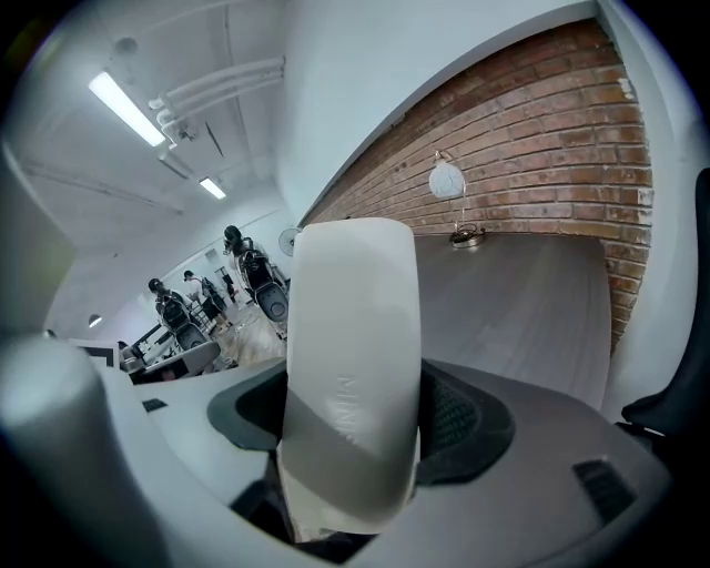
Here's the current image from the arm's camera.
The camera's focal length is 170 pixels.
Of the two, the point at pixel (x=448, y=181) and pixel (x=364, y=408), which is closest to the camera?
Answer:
pixel (x=364, y=408)
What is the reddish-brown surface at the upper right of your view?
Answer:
A brick wall
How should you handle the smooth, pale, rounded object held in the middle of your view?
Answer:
Grip it firmly but gently by its sides.
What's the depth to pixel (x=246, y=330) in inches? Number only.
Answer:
116.2
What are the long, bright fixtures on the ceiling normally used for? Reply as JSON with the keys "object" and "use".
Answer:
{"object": "ceiling lights", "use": "lighting up the room"}
